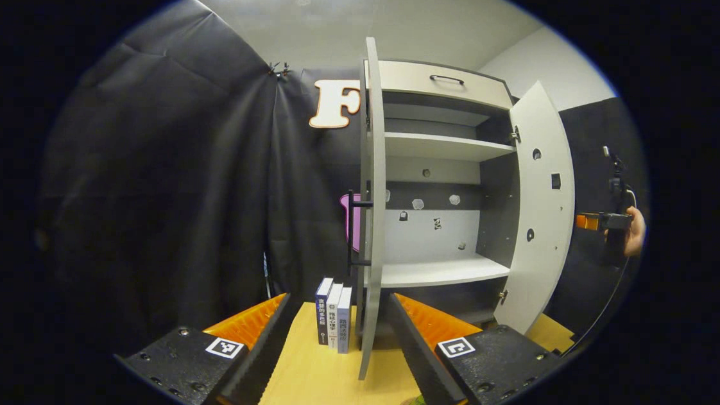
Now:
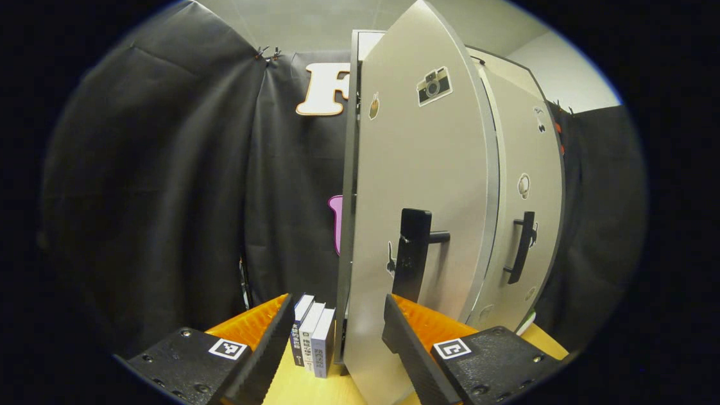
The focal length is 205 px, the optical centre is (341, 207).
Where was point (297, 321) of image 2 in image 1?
[324, 298]
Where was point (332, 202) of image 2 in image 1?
[342, 200]
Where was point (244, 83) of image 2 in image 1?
[262, 97]
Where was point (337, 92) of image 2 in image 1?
[343, 106]
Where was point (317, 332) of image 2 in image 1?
[341, 304]
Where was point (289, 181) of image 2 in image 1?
[305, 184]
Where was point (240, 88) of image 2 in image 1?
[259, 103]
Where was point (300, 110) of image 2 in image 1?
[312, 123]
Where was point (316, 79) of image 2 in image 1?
[324, 95]
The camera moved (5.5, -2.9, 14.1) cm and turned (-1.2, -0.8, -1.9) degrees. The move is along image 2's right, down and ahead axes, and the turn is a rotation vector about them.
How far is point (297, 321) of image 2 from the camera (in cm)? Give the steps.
Match in image 1: (324, 298)
Lens distortion: too large to triangulate
Depth by eye: about 42.7 cm
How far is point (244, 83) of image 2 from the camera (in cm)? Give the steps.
Match in image 1: (262, 97)
Lens distortion: too large to triangulate
Depth by eye: about 59.7 cm
